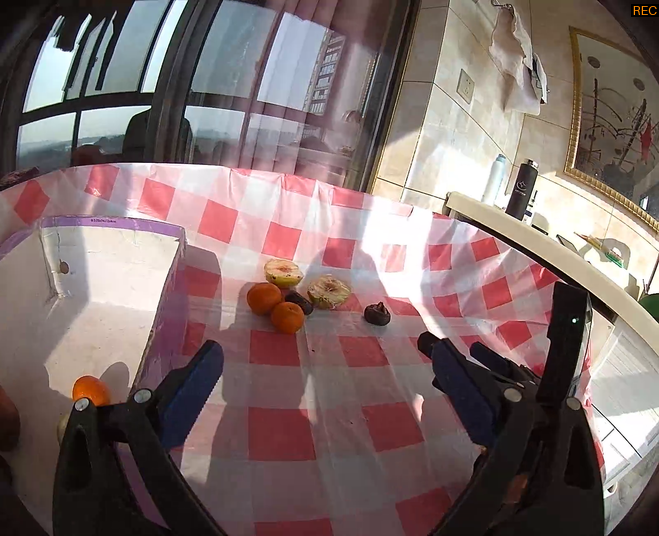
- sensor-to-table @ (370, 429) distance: 0.210 m.
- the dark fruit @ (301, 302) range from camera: 0.329 m.
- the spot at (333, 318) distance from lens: 0.359 m.
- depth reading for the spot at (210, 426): 0.171 m.
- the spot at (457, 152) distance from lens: 0.638 m.
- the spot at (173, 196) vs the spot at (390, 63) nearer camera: The spot at (173, 196).
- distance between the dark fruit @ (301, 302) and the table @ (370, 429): 0.181 m.
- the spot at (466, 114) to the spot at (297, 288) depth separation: 0.171 m.
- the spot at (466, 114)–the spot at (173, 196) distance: 0.790 m.
